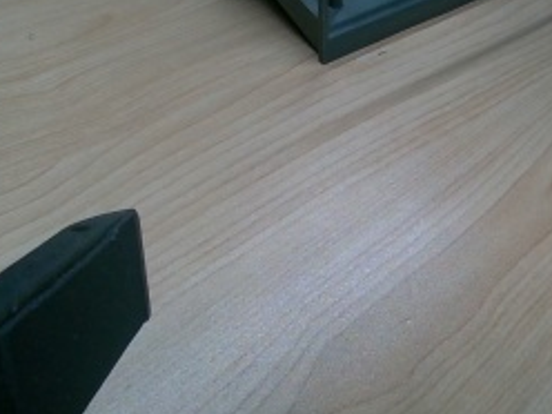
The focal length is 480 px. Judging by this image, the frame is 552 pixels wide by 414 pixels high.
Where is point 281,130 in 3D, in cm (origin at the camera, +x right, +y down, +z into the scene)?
(0.3, -3.2, 20.0)

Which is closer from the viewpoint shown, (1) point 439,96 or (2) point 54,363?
(2) point 54,363

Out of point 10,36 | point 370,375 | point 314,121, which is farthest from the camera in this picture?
point 10,36

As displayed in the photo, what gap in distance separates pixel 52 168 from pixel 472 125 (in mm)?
169

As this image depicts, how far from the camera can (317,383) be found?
0.132 m

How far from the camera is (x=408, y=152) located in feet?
0.618

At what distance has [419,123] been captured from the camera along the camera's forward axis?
0.655 feet

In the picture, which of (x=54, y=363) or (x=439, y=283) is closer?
(x=54, y=363)

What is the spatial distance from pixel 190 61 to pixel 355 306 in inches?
5.83

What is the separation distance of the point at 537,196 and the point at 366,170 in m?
0.065

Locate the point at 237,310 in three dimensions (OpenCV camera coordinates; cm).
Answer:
(-1.1, 3.1, 14.9)

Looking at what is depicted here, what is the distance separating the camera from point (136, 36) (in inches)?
9.89

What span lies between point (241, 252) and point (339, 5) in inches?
5.40

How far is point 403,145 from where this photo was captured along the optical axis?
191 millimetres

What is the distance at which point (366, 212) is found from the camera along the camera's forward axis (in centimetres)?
17.0

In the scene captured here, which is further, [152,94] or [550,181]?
[152,94]

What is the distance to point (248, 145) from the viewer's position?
195mm

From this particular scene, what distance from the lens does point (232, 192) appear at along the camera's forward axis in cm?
17.9

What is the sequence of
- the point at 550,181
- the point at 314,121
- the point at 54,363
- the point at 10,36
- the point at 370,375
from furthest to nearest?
the point at 10,36
the point at 314,121
the point at 550,181
the point at 370,375
the point at 54,363

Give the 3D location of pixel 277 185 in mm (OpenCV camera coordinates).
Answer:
(1, -8, 180)

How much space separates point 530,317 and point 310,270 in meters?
0.070

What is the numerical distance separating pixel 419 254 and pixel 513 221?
3.8 centimetres

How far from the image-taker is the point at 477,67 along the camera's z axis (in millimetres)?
225
